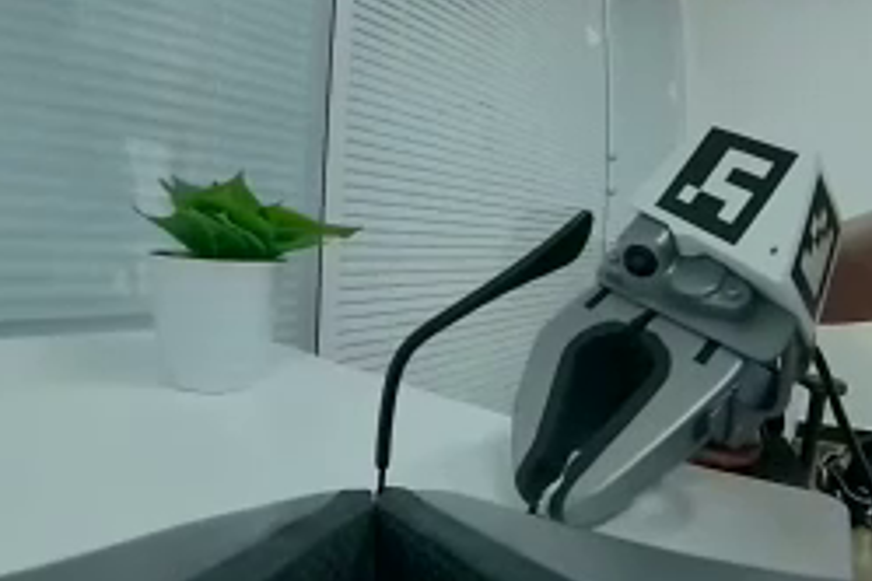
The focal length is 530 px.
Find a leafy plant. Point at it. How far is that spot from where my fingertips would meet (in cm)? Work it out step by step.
Where the fingertips would meet: pixel (415, 476), depth ≈ 11.0 cm
Leafy plant: pixel (229, 225), depth ≈ 34.5 cm
Ahead = object depth − fingertip depth = 34.5 − 11.0 = 23.5 cm
Right of the fingertips ≈ -10.8 cm
Down from the fingertips ≈ -5.9 cm
Straight-line distance = √(ahead² + right² + down²) = √(23.5² + (-10.8)² + (-5.9)²) = 26.5 cm
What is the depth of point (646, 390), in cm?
21.2
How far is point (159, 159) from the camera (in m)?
0.58
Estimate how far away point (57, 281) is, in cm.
50.0
